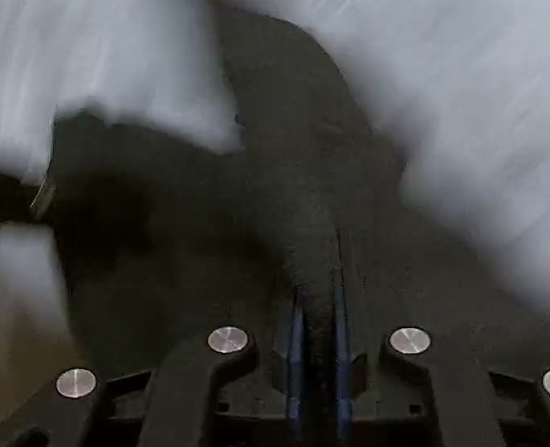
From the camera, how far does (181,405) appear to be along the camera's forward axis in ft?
0.24

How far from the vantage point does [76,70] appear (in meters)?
0.30

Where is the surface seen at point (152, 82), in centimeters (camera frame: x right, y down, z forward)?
(-7.9, -8.7, 30.0)

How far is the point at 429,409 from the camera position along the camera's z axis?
0.07 meters

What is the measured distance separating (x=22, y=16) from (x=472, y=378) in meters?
0.38

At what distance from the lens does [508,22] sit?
1.244 ft

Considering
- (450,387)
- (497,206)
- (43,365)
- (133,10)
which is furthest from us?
(133,10)

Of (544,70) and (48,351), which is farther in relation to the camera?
(544,70)

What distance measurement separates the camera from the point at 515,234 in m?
0.26

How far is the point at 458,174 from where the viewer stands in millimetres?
284

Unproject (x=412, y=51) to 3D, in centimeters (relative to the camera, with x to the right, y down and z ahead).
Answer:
(10.2, -12.5, 34.1)

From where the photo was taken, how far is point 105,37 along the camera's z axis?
32.0cm

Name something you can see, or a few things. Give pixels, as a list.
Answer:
- pants (299, 125)

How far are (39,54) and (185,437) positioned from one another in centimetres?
31.8

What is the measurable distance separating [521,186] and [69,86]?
29.6cm

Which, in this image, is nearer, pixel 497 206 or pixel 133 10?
pixel 497 206

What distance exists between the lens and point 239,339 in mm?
88
